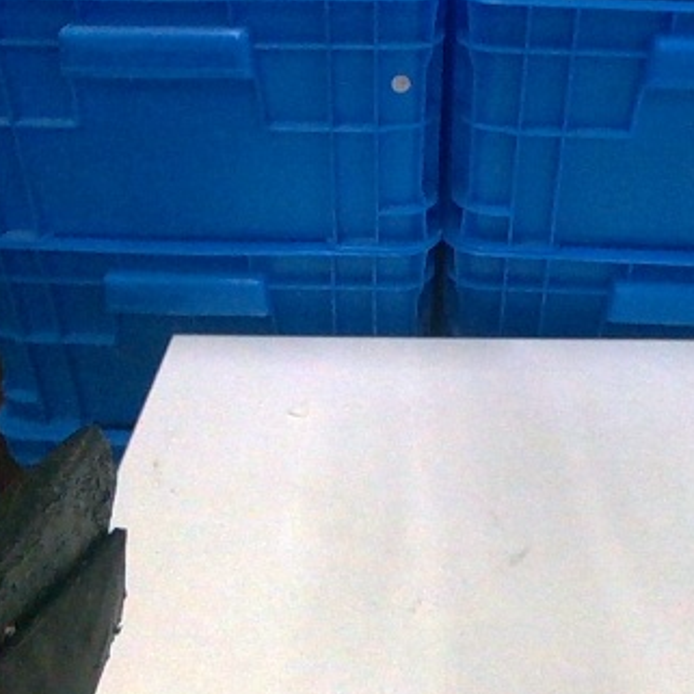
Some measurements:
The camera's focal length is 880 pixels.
Prompt: Distance between end-effector fingertips and the dark-blue crate located at [193, 68]?
Response: 40.5 centimeters.

